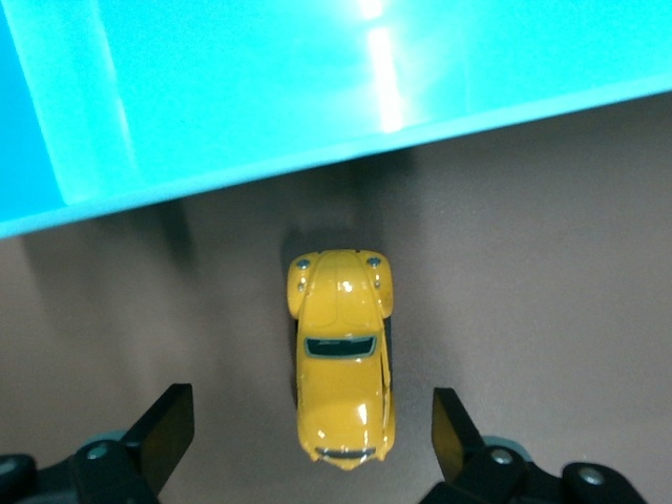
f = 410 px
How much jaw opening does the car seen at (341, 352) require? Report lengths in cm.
4.1 cm
